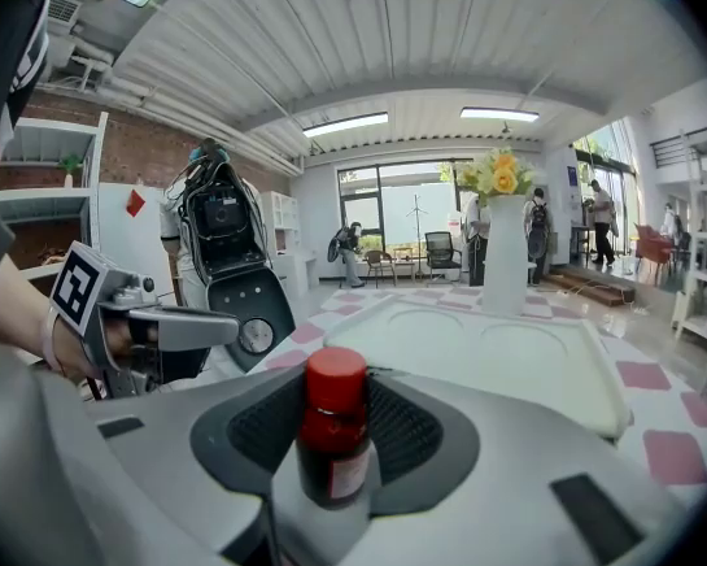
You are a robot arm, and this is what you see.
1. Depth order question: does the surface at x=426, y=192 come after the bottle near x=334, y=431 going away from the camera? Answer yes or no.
Yes.
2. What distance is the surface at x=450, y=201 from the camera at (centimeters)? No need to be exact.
I'd say 396 cm.
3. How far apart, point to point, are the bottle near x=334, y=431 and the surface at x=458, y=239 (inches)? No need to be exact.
approx 176 in
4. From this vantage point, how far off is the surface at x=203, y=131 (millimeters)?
The camera is 1673 mm from the surface at x=203, y=131.
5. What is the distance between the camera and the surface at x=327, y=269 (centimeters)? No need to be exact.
Approximately 447 cm.
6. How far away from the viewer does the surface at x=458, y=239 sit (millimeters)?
It's roughly 3844 mm from the lens.
